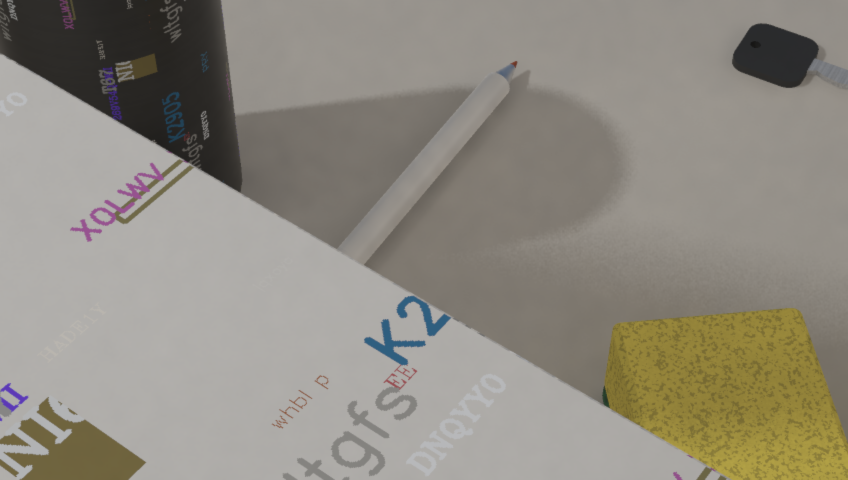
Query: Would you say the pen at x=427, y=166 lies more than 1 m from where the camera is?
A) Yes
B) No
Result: B
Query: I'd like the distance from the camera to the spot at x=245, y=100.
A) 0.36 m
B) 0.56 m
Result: B
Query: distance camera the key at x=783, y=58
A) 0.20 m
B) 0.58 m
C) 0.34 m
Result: B
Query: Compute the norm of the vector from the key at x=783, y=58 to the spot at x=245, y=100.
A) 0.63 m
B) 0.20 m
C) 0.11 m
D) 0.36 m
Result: B
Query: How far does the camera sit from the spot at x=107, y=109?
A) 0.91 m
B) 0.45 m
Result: B
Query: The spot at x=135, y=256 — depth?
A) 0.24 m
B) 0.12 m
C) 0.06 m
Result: A
